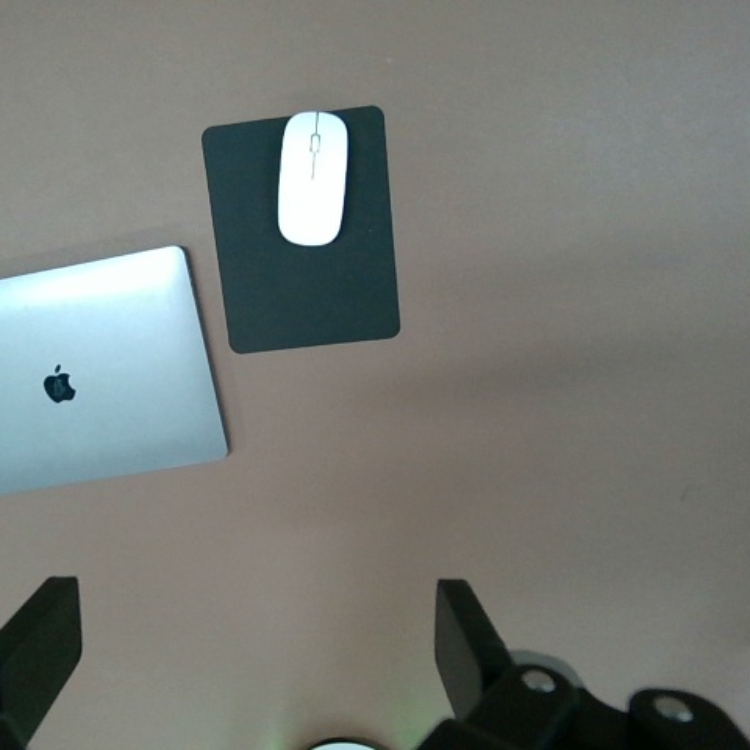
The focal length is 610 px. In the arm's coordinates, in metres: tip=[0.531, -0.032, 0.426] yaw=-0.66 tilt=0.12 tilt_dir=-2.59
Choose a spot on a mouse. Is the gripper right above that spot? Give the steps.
Mouse: at (316, 141)
Going straight down, the gripper lands at: (303, 357)
Offset right in the image: about 0.014 m
Offset up in the image: about 0.193 m
Image right, in the arm's axes = (cos(yaw), sin(yaw)) = (cos(-0.66), sin(-0.66)) = (0.790, -0.613)
Image up, in the arm's axes = (-sin(yaw), cos(yaw)) = (0.613, 0.790)
Move = offset right * image right + offset up * image up = 0.014 * (0.790, -0.613) + 0.193 * (0.613, 0.790) = (0.129, 0.144) m
Goal = tip + move = (0.531, -0.032) + (0.129, 0.144) = (0.660, 0.112) m
Length of the move = sqrt(0.129^2 + 0.144^2) = 0.193 m
Lined up (within 0.02 m)? 0.193 >= 0.02, so no
